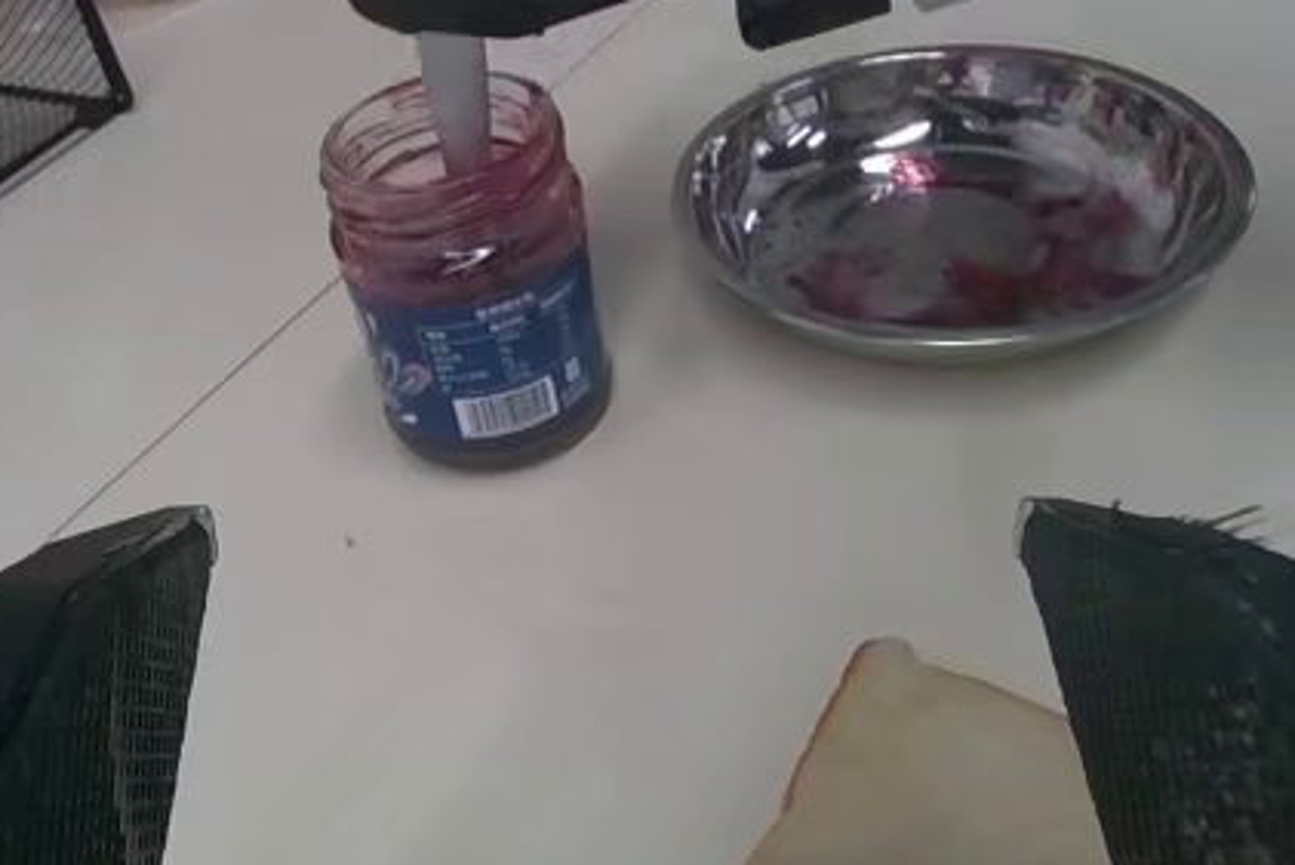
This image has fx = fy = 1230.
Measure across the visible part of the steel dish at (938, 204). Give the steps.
Physical size ≈ 13.7 cm
Edges: (690, 227), (1254, 176)
Apparent size = √((1254 − 690)² + (227 − 176)²) = 566 px
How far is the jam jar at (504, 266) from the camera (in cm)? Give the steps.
Physical size ≈ 5.5 cm
Edges: (350, 291), (590, 253)
Apparent size = √((590 − 350)² + (291 − 253)²) = 243 px
Distance = focal length × physical size ÷ apparent size = 1230 × 5.5 ÷ 243 = 27.8 cm
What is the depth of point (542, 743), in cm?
24.3
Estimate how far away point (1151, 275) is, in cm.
29.9
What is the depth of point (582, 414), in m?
0.30
